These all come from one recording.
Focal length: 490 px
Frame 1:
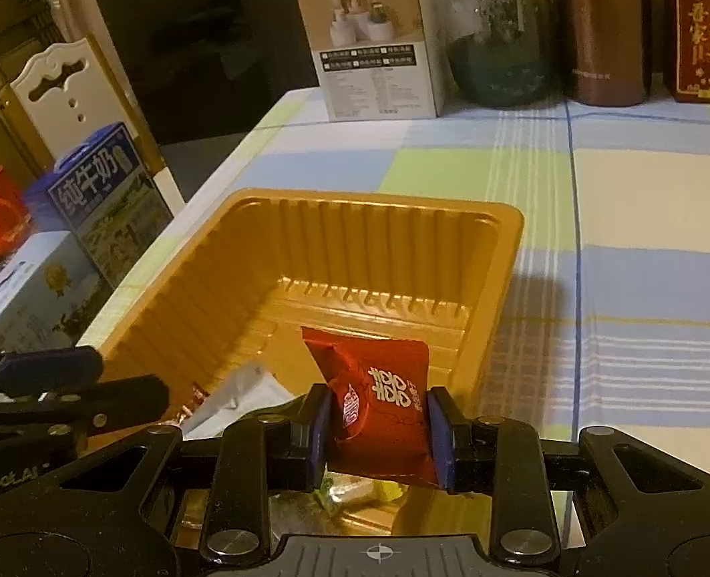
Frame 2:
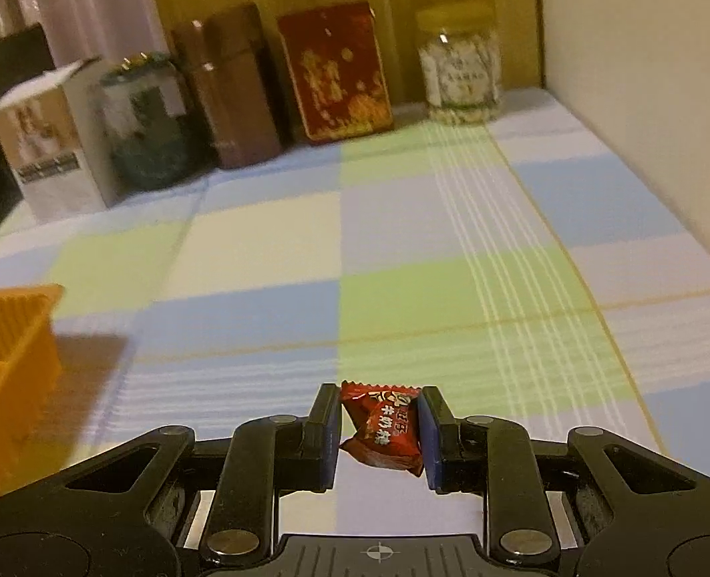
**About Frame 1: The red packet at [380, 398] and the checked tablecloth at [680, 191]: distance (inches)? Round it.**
14 inches.

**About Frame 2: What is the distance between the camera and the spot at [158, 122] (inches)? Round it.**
22 inches.

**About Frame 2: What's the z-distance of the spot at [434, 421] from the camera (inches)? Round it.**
4 inches.

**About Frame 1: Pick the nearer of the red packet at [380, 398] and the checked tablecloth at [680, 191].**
The red packet.

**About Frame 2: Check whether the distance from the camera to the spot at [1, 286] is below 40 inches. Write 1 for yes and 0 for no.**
1

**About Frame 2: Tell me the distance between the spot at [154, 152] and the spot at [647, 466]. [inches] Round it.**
24 inches.

